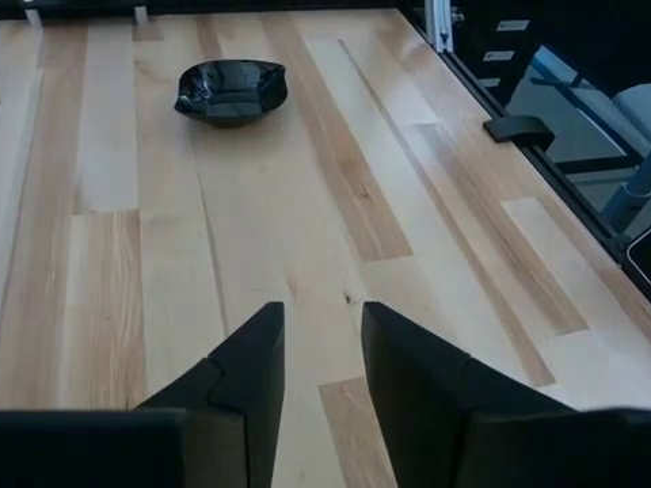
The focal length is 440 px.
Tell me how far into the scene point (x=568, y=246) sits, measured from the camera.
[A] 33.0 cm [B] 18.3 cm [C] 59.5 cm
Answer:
A
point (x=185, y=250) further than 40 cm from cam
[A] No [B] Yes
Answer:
A
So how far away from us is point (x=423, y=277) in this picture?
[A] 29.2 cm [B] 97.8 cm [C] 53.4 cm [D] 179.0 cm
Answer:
A
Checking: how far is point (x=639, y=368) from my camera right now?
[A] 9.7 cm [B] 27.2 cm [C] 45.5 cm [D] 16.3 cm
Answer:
B
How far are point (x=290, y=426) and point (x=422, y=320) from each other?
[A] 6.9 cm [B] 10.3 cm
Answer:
B
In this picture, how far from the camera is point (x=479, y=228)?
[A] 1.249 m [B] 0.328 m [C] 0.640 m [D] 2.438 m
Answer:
B
